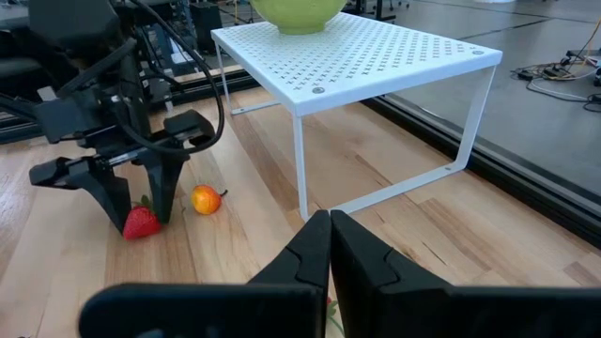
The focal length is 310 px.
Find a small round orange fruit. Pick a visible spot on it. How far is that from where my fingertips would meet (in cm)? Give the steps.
Where the fingertips would meet: pixel (332, 221), depth ≈ 10.9 cm
Small round orange fruit: pixel (205, 199), depth ≈ 32.5 cm
Ahead = object depth - fingertip depth = 32.5 - 10.9 = 21.6 cm
Right of the fingertips ≈ -11.5 cm
Down from the fingertips ≈ 1.4 cm
Total distance = √(ahead² + right² + down²) = √(21.6² + (-11.5)² + 1.4²) = 24.5 cm
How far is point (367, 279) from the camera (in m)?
0.06
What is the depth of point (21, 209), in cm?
36.0
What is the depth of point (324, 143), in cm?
44.1
